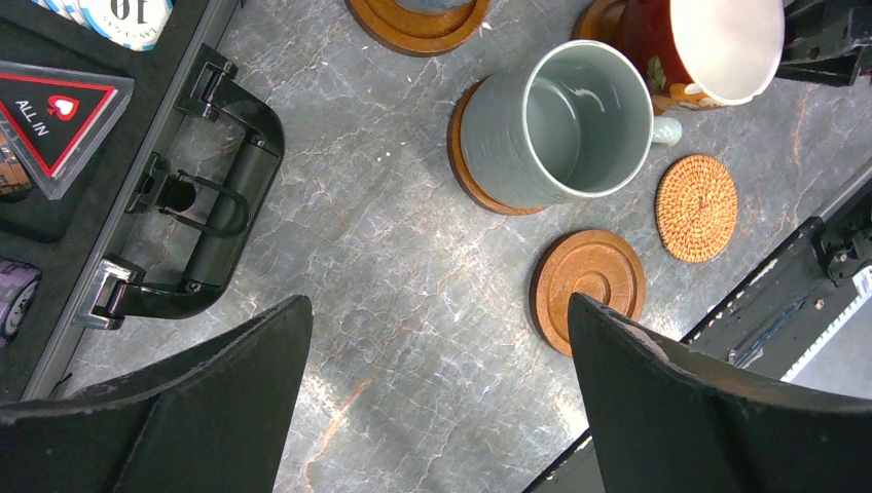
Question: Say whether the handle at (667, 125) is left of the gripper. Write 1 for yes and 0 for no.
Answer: 0

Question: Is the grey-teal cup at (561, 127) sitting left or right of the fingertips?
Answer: Right for the grey-teal cup at (561, 127).

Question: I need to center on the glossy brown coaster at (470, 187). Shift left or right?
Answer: Right!

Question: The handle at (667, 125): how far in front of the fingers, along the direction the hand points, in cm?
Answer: The handle at (667, 125): 16.3 centimetres.

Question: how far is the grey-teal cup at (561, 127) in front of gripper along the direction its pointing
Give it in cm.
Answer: 20.8 centimetres ahead.

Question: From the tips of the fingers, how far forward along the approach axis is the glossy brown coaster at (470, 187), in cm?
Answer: About 16.1 centimetres.

